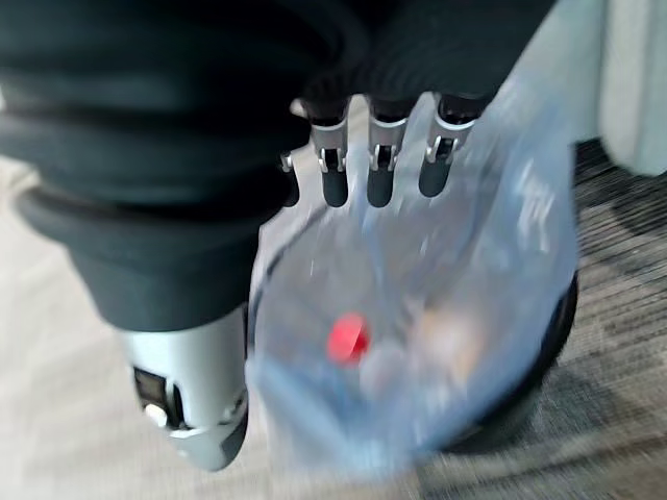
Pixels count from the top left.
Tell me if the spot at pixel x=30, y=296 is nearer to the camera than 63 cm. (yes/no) No
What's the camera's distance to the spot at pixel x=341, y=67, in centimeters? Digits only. 6
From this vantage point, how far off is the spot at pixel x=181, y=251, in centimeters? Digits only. 6
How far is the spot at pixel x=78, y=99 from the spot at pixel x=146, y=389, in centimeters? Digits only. 6
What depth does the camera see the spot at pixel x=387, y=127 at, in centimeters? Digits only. 15
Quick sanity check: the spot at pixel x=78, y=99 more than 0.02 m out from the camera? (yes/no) Yes
